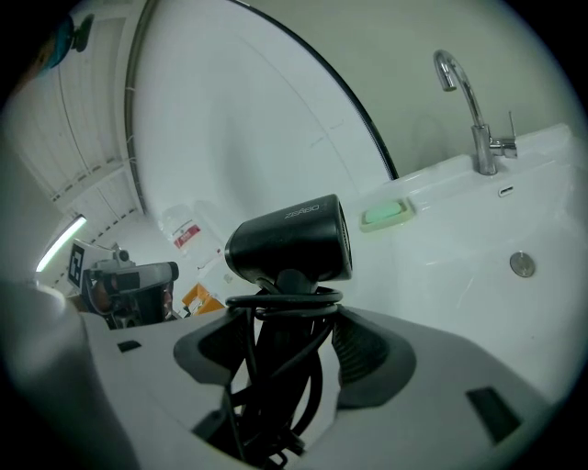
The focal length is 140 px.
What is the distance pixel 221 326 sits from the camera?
0.065 metres

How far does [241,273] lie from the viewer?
132mm

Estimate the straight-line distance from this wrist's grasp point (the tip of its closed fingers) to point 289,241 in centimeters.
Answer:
4.8

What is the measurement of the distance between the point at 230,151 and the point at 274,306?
2.005 feet

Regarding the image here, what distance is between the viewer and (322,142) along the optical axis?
0.333m

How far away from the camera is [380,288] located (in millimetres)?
198

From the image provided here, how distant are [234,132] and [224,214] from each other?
0.481 metres

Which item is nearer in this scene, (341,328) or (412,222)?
(341,328)

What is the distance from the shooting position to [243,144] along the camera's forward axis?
444 mm

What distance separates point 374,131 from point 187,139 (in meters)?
0.856

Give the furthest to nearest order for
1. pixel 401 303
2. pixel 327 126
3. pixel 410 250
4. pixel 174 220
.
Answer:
pixel 174 220 → pixel 327 126 → pixel 410 250 → pixel 401 303

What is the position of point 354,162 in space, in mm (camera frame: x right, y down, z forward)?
(159, -192, 328)

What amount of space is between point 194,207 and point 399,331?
1.235m

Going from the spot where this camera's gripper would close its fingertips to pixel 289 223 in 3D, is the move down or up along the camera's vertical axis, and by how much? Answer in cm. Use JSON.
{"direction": "up", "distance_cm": 6.2}

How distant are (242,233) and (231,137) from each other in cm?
52.5

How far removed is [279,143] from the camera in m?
0.389

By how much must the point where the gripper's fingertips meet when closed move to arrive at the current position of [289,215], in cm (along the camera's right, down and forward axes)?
(0.3, -7.0, 0.9)

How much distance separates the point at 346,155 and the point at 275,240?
340 millimetres

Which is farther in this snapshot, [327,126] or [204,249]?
[204,249]

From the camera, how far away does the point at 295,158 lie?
1.306 feet

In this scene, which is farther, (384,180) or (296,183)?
(296,183)

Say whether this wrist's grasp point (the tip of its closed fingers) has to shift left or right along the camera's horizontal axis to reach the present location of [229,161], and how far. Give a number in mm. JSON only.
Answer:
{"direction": "left", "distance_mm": 270}

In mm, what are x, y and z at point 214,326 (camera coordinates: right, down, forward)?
(-44, 51, 63)

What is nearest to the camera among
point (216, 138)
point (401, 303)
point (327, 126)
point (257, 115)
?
point (401, 303)

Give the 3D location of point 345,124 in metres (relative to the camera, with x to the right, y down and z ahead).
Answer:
(0.128, -0.275, 0.278)

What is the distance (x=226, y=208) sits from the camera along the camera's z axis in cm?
73.4

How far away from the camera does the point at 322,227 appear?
102 mm
